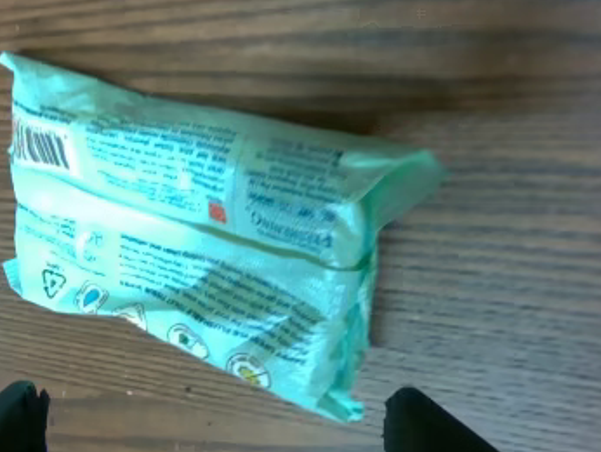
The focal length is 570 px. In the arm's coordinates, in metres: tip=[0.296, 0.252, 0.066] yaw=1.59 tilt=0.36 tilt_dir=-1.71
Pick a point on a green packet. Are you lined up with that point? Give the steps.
Green packet: at (204, 212)
Spot straight below the gripper: (297, 288)
Offset right in the image ≈ -0.026 m
Offset up in the image ≈ 0.013 m
Image right, in the arm's axes = (cos(yaw), sin(yaw)) = (cos(1.59), sin(1.59)) = (-0.019, 1.000)
Image up, in the arm's axes = (-sin(yaw), cos(yaw)) = (-1.000, -0.019)
Move = offset right × image right + offset up × image up = -0.026 × (-0.019, 1.000) + 0.013 × (-1.000, -0.019) = (-0.013, -0.026) m
New position = tip + move = (0.296, 0.252) + (-0.013, -0.026) = (0.283, 0.226) m
Distance to move = √((-0.013)² + (-0.026)²) = 0.029 m
Lined up (within 0.02 m)? 0.029 ≥ 0.02, so no
